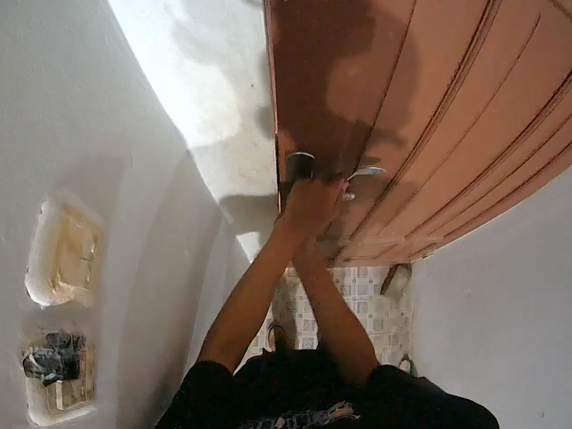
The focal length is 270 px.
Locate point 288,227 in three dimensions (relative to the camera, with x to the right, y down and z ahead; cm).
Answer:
(0.4, 2.2, 45.7)

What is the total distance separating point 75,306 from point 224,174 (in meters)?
0.36

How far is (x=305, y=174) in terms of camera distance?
53.3 cm

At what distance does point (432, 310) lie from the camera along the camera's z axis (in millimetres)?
1083

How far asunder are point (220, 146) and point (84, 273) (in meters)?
0.28

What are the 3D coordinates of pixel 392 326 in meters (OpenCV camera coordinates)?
(0.604, 0.603, 1.322)

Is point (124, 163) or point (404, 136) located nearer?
point (124, 163)

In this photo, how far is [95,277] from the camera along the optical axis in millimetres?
175

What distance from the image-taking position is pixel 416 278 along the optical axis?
1.28 metres

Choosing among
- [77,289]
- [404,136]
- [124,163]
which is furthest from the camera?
[404,136]

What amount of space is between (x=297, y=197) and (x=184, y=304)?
10.47 inches

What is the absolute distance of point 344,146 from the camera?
46.9cm

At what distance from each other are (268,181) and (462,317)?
98.0cm

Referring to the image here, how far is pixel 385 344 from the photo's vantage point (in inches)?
50.76

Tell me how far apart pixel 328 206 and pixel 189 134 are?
0.26 metres

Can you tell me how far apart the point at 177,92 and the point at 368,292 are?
54.30 inches

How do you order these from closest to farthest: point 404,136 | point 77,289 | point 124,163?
point 77,289
point 124,163
point 404,136

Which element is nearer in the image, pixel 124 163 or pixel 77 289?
pixel 77 289

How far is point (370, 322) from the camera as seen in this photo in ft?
4.45

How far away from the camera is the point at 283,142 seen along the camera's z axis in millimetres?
449

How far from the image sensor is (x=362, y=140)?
0.45 metres

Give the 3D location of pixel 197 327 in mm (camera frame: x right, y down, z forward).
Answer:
(-165, 217, 466)
